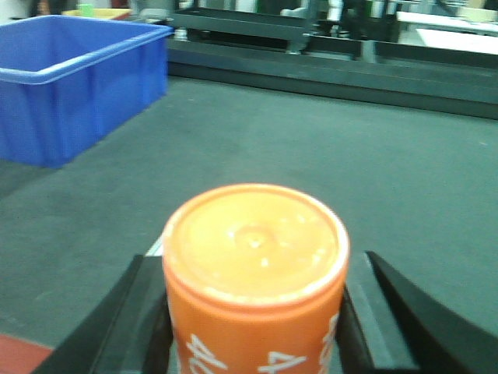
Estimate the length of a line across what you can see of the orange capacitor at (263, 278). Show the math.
Real size ≈ 4.2 cm
Edge pixels: (165, 278), (345, 278)
Apparent size = 345 − 165 = 180 px
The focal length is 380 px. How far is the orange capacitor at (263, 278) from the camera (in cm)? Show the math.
Distance from the camera = focal length × real size / apparent size = 380 × 4.2 / 180 = 8.9 cm
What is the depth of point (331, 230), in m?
0.096
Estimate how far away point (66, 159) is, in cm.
68.4
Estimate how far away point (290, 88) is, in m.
1.117
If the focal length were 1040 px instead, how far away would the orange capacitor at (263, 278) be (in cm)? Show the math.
Distance from the camera = focal length × real size / apparent size = 1040 × 4.2 / 180 = 24.3 cm
